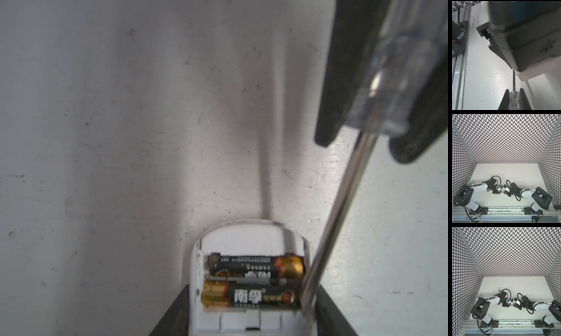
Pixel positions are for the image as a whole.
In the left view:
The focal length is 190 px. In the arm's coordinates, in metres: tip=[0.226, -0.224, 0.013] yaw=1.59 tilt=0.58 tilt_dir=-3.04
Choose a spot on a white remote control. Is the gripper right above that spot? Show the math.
White remote control: pixel (248, 238)
Going straight down, the gripper lands at: (244, 295)
Offset right in the image ≈ 0.003 m
Offset up in the image ≈ 0.027 m
Image right, in the arm's axes = (cos(yaw), sin(yaw)) = (cos(1.59), sin(1.59)) = (-0.019, 1.000)
Image up, in the arm's axes = (-sin(yaw), cos(yaw)) = (-1.000, -0.019)
Move = offset right · image right + offset up · image up = 0.003 · (-0.019, 1.000) + 0.027 · (-1.000, -0.019) = (-0.027, 0.002) m
Target = tip + move = (0.226, -0.224) + (-0.027, 0.002) = (0.199, -0.222) m
Distance to move = √((-0.027)² + 0.002²) = 0.027 m
Lined up (within 0.02 m)? 0.027 ≥ 0.02, so no
